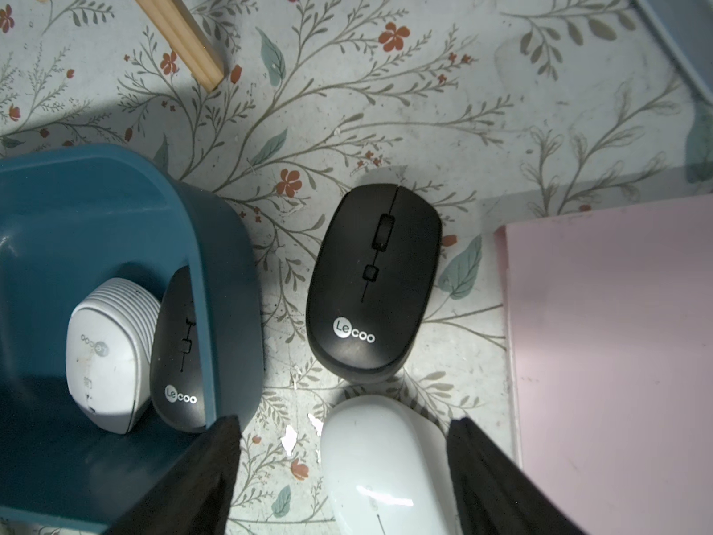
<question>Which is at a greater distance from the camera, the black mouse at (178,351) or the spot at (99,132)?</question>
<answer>The spot at (99,132) lies farther out.</answer>
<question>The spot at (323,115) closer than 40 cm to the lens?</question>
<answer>yes</answer>
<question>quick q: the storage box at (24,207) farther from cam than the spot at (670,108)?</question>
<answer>yes</answer>
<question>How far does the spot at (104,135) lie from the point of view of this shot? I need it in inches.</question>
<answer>Approximately 7.7 in.</answer>
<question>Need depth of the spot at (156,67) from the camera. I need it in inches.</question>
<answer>It's about 7.3 in away.</answer>
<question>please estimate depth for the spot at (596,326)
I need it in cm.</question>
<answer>Estimated at 13.5 cm.</answer>
